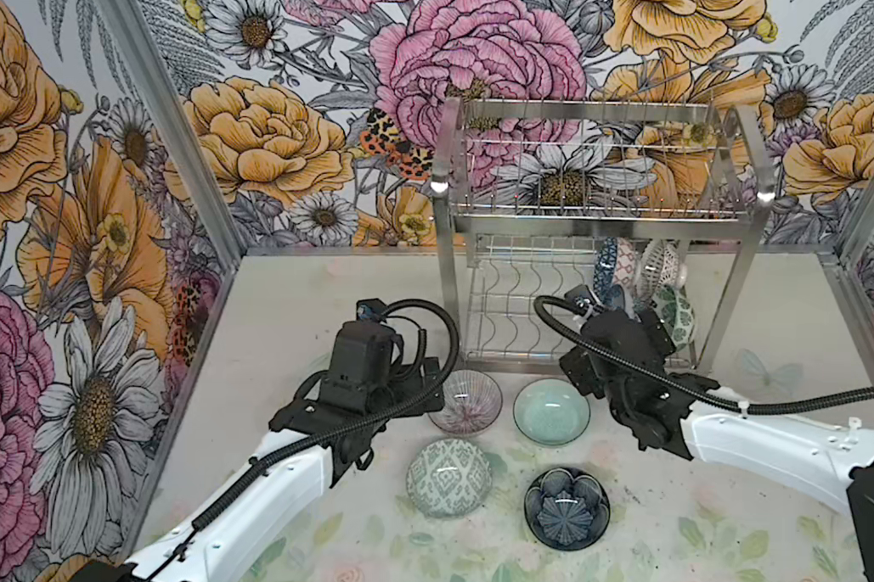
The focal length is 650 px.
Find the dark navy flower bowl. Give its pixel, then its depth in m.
(566, 508), 0.896 m
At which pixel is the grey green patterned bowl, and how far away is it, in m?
(448, 477), 0.925 m
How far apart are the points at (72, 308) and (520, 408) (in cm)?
60.1
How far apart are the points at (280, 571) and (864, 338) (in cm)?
101.1
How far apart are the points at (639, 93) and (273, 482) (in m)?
0.795
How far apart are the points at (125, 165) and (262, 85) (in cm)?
23.0
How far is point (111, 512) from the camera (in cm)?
89.1
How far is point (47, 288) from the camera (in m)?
0.772
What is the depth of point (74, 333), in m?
0.815
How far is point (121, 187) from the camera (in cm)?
91.4
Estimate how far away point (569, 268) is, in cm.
115.2
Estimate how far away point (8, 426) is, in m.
0.711
